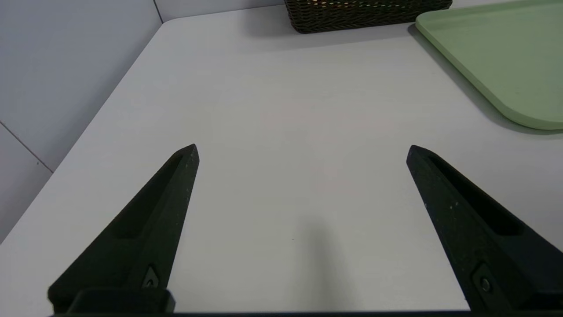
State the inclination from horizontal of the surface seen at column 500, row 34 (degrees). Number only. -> 1
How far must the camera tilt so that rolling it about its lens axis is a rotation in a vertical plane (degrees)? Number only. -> 44
